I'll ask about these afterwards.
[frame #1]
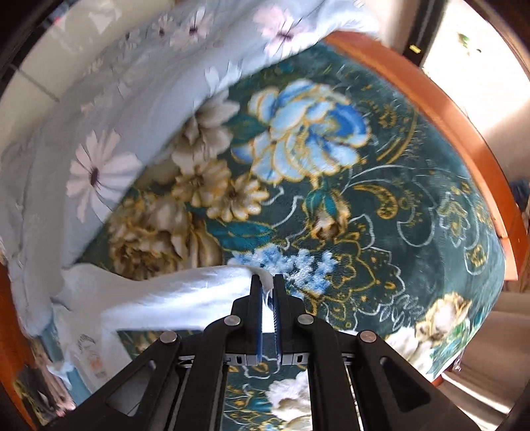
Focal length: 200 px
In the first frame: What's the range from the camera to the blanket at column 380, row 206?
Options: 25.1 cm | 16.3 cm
25.1 cm
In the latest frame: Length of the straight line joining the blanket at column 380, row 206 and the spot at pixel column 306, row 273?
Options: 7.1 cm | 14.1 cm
14.1 cm
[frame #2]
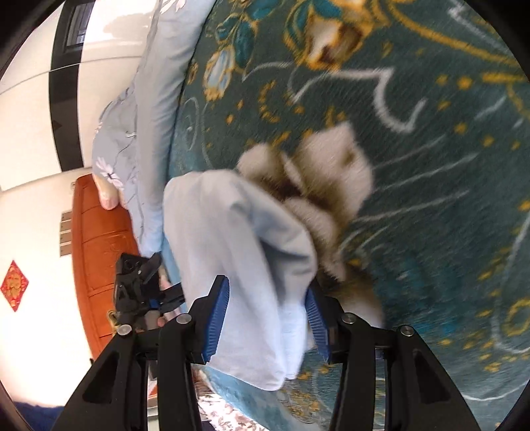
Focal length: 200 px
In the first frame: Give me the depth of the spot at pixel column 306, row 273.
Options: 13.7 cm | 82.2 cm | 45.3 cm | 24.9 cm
24.9 cm
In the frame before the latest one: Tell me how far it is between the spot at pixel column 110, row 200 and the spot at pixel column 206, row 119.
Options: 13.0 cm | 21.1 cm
21.1 cm
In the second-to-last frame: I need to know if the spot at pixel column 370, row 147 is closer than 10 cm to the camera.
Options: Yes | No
No
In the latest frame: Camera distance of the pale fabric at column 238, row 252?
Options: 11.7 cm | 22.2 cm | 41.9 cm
11.7 cm
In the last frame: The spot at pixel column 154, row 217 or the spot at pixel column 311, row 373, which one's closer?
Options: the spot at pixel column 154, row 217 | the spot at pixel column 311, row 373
the spot at pixel column 311, row 373
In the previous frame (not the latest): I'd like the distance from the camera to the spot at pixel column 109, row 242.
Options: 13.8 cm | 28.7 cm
28.7 cm
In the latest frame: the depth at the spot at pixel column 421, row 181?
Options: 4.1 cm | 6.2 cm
6.2 cm
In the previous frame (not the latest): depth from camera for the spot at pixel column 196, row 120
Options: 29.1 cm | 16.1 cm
29.1 cm
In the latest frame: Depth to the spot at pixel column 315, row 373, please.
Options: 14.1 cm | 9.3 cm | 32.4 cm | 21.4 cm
14.1 cm
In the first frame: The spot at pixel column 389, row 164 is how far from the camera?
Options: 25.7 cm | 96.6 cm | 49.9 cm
25.7 cm
